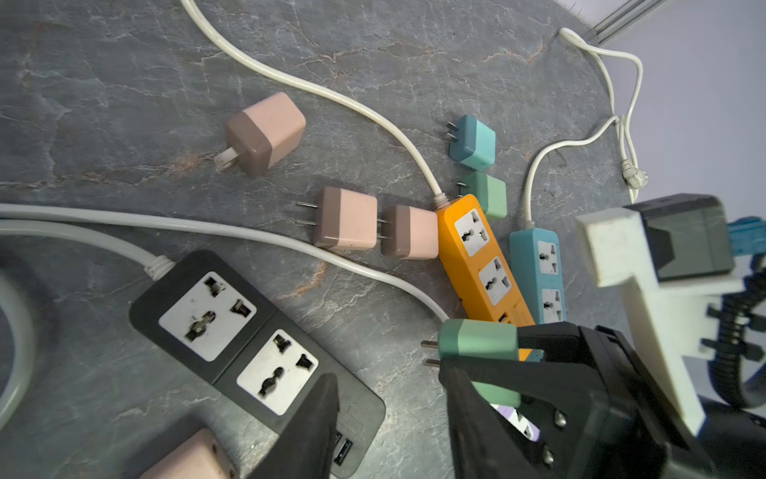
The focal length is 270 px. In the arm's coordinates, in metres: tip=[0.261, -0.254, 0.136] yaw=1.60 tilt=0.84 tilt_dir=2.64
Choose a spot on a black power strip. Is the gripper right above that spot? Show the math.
Black power strip: at (200, 313)
Going straight down, the gripper lands at: (314, 352)
Error right in the picture ≈ -0.063 m
Error up in the picture ≈ 0.024 m
Picture right, in the arm's axes = (cos(yaw), sin(yaw)) = (cos(1.60), sin(1.60)) = (-0.029, 1.000)
Picture up, in the arm's axes = (-sin(yaw), cos(yaw)) = (-1.000, -0.029)
Move = error right * picture right + error up * picture up = -0.063 * (-0.029, 1.000) + 0.024 * (-1.000, -0.029) = (-0.022, -0.064) m
Goal = tip + move = (0.261, -0.254) + (-0.022, -0.064) = (0.239, -0.318) m
Distance to move = sqrt((-0.022)^2 + (-0.064)^2) = 0.068 m
Lined up (within 0.02 m)? 0.068 >= 0.02, so no
